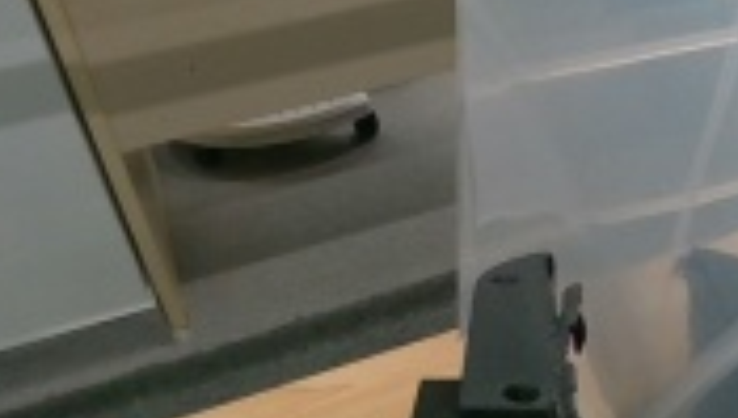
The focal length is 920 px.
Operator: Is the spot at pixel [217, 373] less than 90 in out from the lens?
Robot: Yes.
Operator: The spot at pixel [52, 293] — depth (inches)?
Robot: Approximately 57.2 in.
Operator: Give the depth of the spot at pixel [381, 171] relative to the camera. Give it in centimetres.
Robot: Approximately 189.6 cm.
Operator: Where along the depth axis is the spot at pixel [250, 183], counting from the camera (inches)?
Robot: Approximately 76.6 in.
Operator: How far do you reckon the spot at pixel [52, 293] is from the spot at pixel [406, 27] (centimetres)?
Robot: Approximately 66.1 cm.
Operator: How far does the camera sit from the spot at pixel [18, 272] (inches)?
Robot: Approximately 56.1 in.
